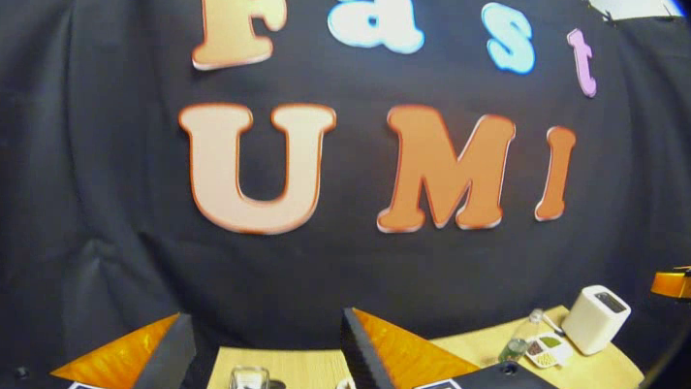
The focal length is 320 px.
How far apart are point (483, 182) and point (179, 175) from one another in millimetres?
559

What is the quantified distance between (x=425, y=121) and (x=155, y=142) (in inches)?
18.30

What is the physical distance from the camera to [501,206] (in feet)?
1.976

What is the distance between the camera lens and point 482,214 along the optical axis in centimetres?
59.5

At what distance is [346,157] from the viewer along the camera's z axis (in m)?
0.491

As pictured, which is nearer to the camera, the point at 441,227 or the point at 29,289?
the point at 29,289

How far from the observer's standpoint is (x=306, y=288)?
0.536m

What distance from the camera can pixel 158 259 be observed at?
0.478 m

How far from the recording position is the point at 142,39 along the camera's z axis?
38.6 centimetres

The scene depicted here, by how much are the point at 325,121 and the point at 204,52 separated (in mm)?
232

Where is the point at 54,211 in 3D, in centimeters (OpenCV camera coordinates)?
(-49.3, 4.5, 36.0)

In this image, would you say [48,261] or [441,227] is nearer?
[48,261]

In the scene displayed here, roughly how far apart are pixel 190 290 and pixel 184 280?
2.4cm

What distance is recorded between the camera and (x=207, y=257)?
0.481 metres

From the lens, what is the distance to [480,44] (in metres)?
0.520

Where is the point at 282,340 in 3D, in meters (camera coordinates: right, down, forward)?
(-0.106, 0.334, 0.549)

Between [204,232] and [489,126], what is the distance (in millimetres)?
567

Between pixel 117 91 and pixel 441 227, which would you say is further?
pixel 441 227

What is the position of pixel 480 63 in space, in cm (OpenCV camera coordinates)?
(28.4, -27.6, 52.4)

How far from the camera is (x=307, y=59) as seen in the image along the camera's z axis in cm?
43.5

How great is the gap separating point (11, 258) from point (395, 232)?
2.211 ft
